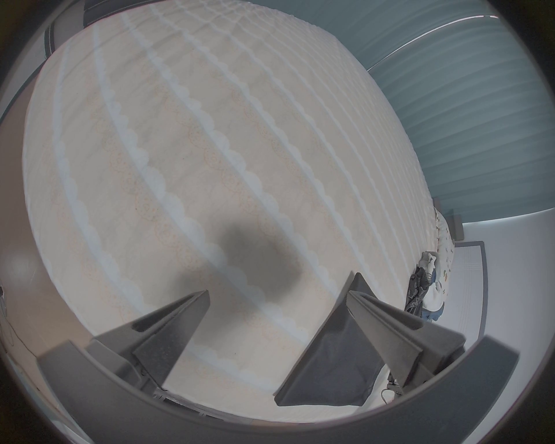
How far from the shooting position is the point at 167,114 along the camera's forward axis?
4.44 inches

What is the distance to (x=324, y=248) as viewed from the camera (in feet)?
0.631

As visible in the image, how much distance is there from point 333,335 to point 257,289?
0.130 meters

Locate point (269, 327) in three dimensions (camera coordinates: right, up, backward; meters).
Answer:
(-0.008, -0.114, -0.142)

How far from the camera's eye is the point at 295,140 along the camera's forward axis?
190mm

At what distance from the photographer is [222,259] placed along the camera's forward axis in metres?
0.130

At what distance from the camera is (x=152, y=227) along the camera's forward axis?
0.338 feet

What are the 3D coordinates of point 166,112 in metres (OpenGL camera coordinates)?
(-0.116, 0.115, -0.112)

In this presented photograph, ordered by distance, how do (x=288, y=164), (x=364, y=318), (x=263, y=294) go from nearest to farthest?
(x=364, y=318) < (x=263, y=294) < (x=288, y=164)

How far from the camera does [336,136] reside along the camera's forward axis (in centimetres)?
24.1

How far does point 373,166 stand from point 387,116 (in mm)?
510

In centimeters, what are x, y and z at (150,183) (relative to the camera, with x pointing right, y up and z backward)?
(-11.0, 3.3, -10.4)

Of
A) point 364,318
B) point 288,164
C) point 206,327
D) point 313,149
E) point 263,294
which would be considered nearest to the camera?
point 364,318

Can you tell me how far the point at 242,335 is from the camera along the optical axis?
12.7 cm

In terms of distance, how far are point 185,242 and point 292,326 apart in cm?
15.0

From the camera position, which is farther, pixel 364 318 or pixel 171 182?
pixel 171 182

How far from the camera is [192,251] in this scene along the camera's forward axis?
0.118 meters

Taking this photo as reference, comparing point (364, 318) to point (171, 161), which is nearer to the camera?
point (364, 318)

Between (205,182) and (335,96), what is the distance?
0.356 m

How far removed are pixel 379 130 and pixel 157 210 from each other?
591mm

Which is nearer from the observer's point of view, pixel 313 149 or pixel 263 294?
pixel 263 294

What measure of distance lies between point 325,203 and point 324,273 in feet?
0.312

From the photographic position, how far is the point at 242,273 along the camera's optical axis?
13.7 cm
